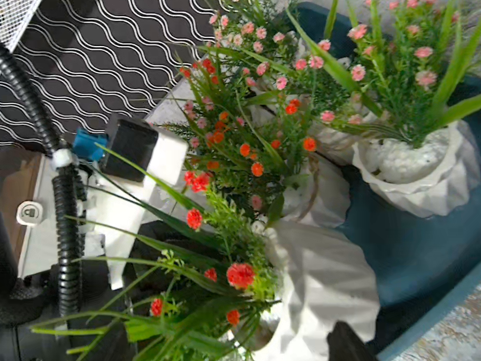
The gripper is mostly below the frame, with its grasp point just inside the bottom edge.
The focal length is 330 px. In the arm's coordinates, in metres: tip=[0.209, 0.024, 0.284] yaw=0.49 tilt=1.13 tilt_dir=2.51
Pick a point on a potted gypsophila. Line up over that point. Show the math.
Potted gypsophila: at (416, 152)
Spot straight below the gripper: (455, 346)
Error right in the image: about 0.022 m (measured parallel to the ground, though from here the point appears left of the landing spot)
Error up in the image: about 0.135 m
Image right, in the arm's axes = (cos(yaw), sin(yaw)) = (cos(0.49), sin(0.49)) = (0.882, 0.471)
Image up, in the arm's axes = (-sin(yaw), cos(yaw)) = (-0.471, 0.882)
Move = error right * image right + error up * image up = 0.022 * (0.882, 0.471) + 0.135 * (-0.471, 0.882) = (-0.044, 0.129) m
Goal = tip + move = (0.209, 0.024) + (-0.044, 0.129) = (0.165, 0.153) m
Distance to move = sqrt((-0.044)^2 + 0.129^2) = 0.136 m
Already lined up (within 0.02 m)? 0.136 >= 0.02, so no
